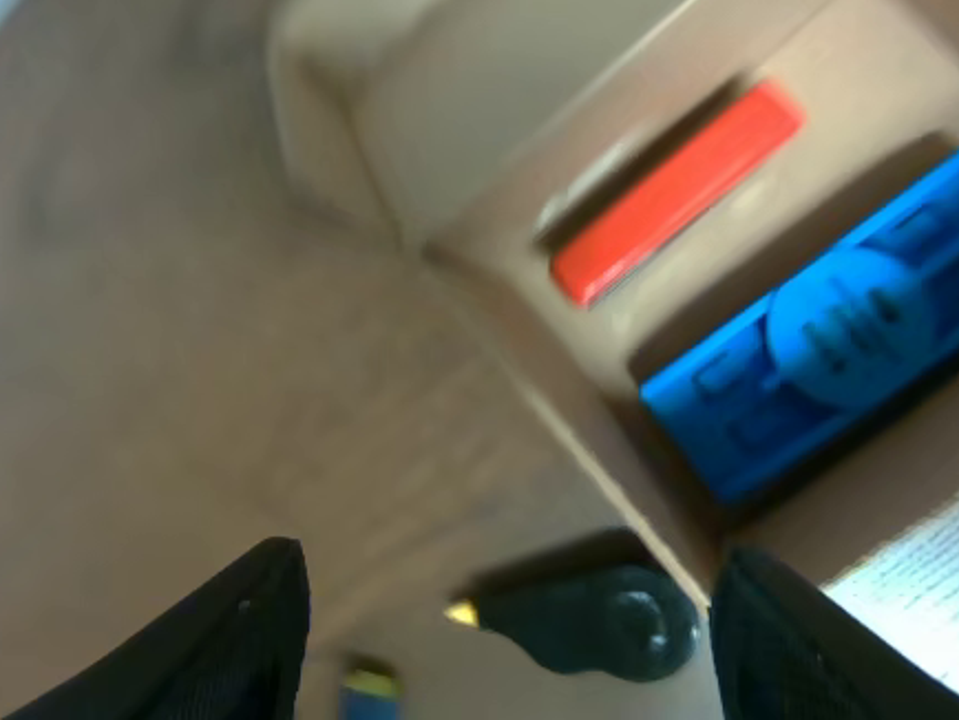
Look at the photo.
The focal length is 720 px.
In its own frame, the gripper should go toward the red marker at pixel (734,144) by eight centimetres right and two centimetres up.
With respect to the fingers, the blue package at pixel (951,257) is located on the right.
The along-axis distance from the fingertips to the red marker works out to seventeen centimetres.
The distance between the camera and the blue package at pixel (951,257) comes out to twenty-four centimetres.
